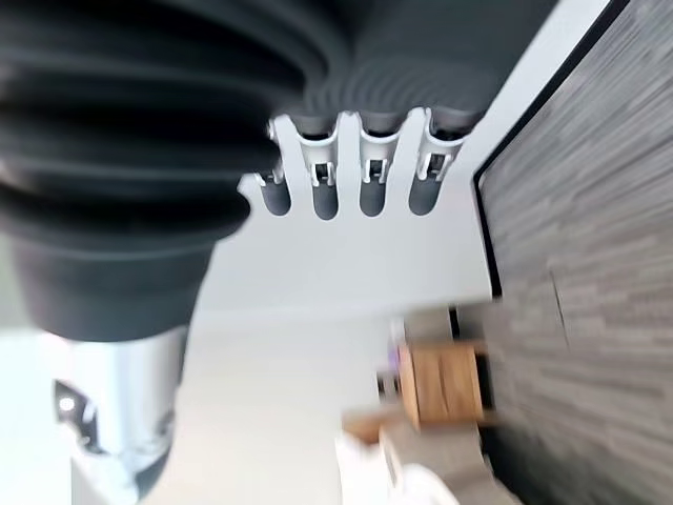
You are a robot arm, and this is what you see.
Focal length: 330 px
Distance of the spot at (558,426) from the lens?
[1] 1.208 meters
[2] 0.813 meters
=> 1
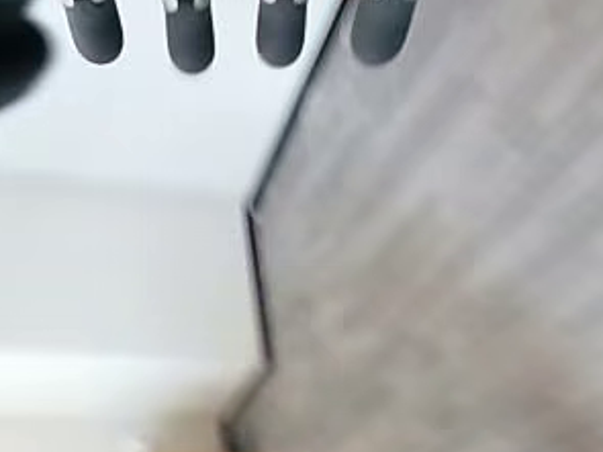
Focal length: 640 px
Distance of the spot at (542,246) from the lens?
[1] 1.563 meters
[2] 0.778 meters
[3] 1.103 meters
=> 3
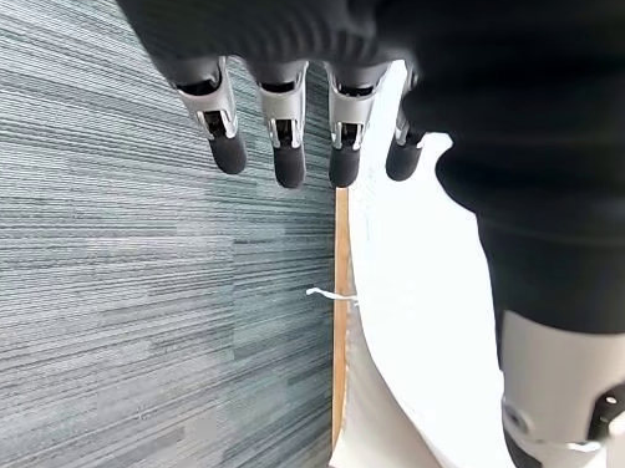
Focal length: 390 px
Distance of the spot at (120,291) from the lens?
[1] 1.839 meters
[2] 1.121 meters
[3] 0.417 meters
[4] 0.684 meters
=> 4
